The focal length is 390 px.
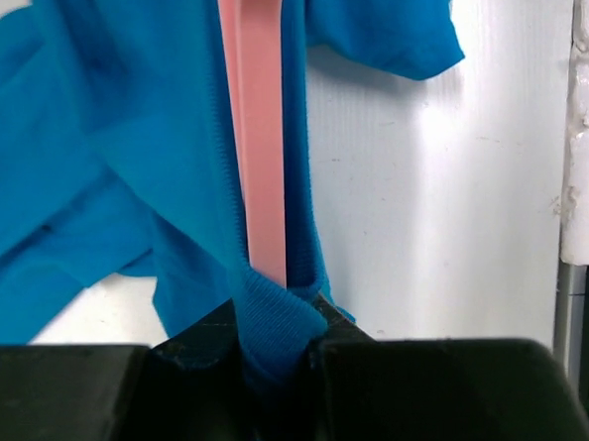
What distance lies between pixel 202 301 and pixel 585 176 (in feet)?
0.852

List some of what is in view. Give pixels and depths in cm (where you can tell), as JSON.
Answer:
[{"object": "t-shirt", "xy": [105, 158], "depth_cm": 22.6}, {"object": "hanger", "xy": [259, 138]}]

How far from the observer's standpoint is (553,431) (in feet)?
0.093

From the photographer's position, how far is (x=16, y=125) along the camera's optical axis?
0.243 metres

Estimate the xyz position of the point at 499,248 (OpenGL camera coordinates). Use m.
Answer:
(0.137, -0.019, -0.256)

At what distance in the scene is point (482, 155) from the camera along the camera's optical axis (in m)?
0.249

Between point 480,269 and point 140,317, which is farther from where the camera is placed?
point 140,317

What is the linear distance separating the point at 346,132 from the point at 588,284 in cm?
18.8

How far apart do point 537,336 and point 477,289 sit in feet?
0.177

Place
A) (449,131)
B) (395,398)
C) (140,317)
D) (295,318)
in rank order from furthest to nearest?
(140,317)
(449,131)
(295,318)
(395,398)

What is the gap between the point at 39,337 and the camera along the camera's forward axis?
0.301 meters

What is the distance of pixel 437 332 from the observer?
0.269m

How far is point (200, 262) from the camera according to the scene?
0.840 feet

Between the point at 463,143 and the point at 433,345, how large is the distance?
0.244 meters

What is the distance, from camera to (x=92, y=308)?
29.4 cm

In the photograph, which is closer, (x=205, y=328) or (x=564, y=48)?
(x=205, y=328)

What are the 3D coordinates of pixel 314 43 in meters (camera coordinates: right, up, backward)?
(0.012, 0.105, -0.231)

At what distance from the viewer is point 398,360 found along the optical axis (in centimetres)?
3.2
